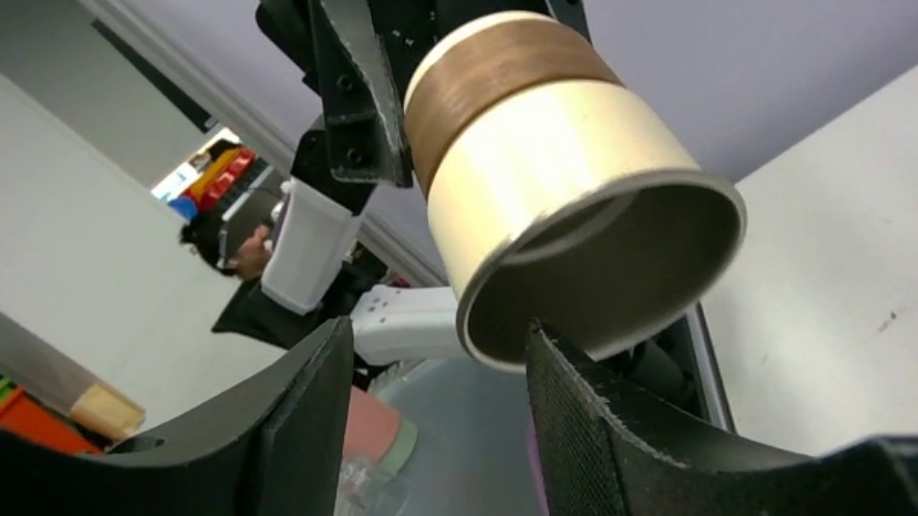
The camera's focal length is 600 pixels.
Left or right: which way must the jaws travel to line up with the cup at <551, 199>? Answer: Right.
